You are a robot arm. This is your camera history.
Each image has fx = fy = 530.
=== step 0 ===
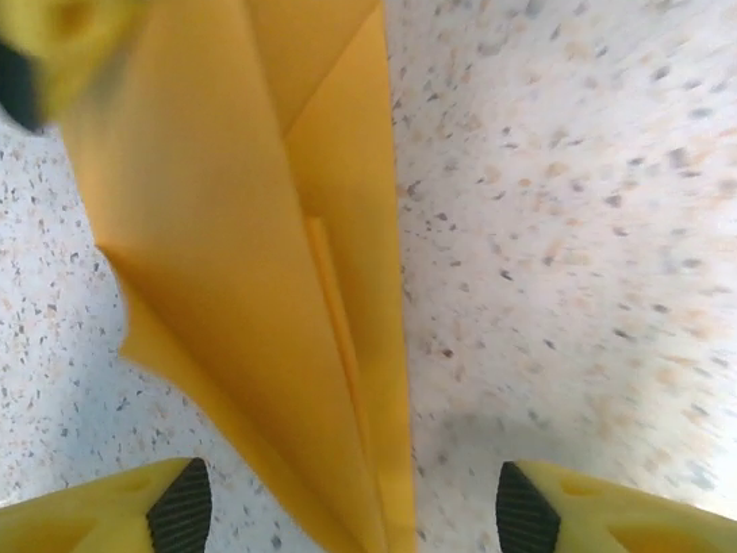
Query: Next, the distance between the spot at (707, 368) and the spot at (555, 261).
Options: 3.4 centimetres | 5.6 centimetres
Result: 3.4 centimetres
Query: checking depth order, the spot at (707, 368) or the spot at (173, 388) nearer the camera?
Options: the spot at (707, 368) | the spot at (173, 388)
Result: the spot at (707, 368)
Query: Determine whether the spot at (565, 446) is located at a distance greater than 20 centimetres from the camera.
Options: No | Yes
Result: No
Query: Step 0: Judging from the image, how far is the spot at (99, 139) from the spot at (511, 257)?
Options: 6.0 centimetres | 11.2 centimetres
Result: 11.2 centimetres
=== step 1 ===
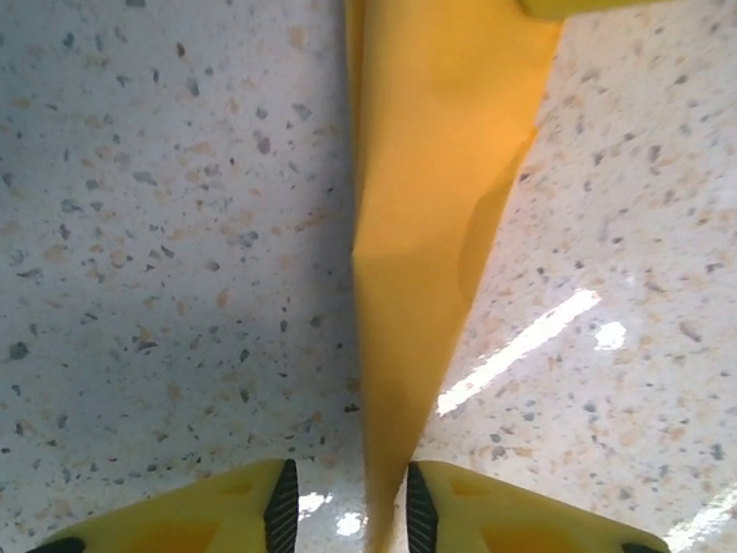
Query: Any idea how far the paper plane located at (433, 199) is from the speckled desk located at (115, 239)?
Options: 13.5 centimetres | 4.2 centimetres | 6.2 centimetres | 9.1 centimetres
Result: 6.2 centimetres
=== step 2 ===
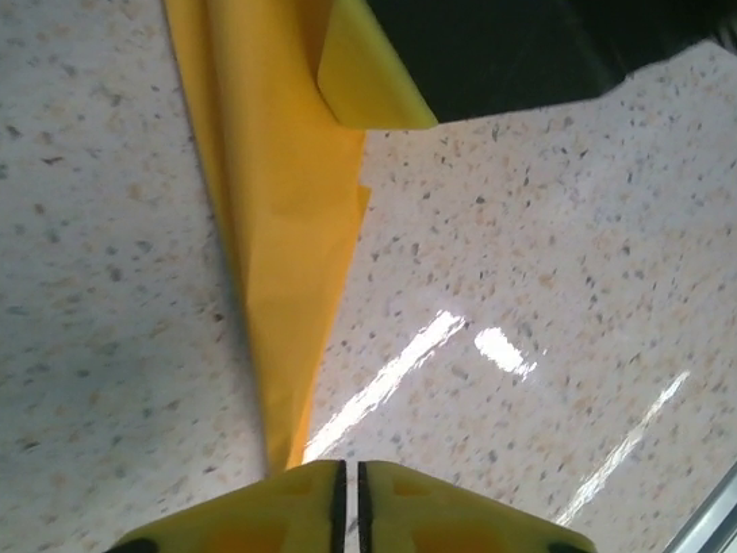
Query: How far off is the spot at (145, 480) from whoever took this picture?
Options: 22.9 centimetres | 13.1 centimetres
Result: 13.1 centimetres
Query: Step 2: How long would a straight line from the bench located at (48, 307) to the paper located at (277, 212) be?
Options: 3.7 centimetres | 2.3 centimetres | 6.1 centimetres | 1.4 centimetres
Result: 6.1 centimetres
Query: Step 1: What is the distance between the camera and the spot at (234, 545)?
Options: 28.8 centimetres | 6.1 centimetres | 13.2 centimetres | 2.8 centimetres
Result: 6.1 centimetres
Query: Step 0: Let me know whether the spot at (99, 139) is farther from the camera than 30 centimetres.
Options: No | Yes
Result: No
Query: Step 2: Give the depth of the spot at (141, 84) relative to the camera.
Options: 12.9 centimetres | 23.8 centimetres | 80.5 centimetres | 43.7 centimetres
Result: 12.9 centimetres
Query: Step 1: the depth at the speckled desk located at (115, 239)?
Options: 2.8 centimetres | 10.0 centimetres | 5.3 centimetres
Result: 10.0 centimetres
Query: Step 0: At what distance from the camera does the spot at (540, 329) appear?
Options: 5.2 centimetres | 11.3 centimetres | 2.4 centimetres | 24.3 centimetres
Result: 11.3 centimetres
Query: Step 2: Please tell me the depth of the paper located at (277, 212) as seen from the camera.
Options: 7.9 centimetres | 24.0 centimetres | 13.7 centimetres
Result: 13.7 centimetres
